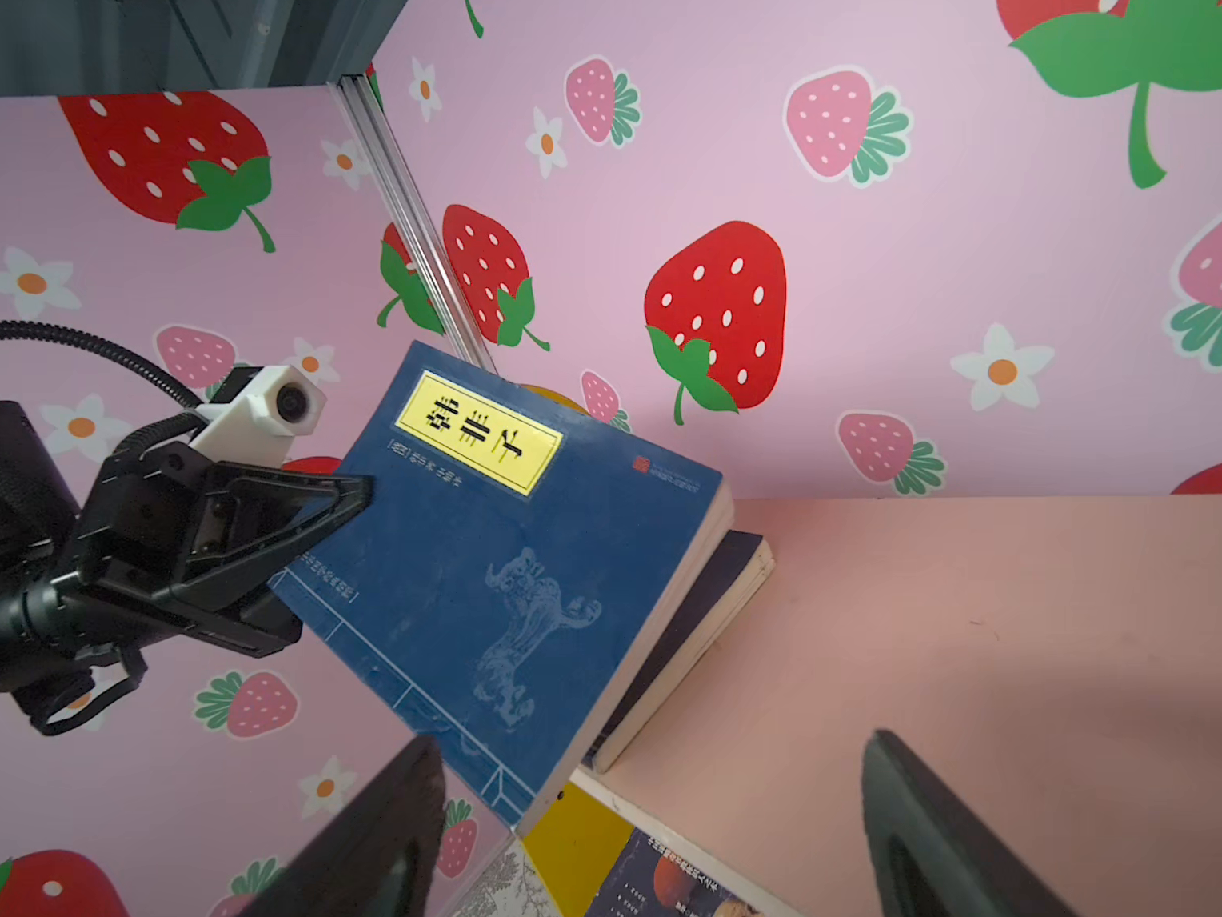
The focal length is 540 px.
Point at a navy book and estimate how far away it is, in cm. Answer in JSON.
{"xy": [493, 596], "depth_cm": 20.6}
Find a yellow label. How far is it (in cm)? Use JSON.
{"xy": [461, 422], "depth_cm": 25.5}
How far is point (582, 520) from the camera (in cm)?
21.3
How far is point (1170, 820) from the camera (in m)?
0.125
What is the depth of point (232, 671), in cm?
59.5
